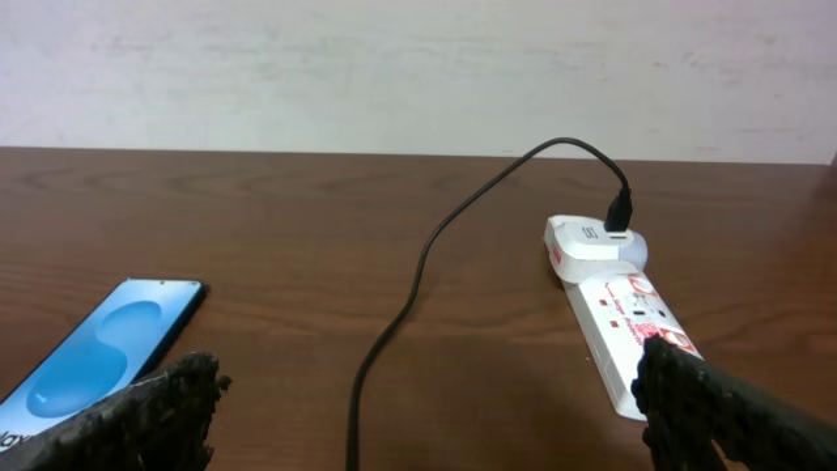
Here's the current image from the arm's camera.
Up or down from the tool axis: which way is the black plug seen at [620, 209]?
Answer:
Down
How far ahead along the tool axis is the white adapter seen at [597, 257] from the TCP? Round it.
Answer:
~22 cm
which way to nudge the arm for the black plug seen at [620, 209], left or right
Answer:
Right
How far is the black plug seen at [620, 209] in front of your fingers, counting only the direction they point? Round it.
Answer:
~24 cm
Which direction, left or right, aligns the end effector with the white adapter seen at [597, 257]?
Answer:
Right
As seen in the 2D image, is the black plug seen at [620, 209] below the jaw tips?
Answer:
No
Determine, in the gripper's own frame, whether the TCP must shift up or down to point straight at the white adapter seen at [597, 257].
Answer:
Down
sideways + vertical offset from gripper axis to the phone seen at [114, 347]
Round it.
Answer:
21 cm to the left; 12 cm down
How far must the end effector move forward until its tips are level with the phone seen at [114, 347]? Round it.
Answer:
~16 cm
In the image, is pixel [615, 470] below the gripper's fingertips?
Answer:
Yes
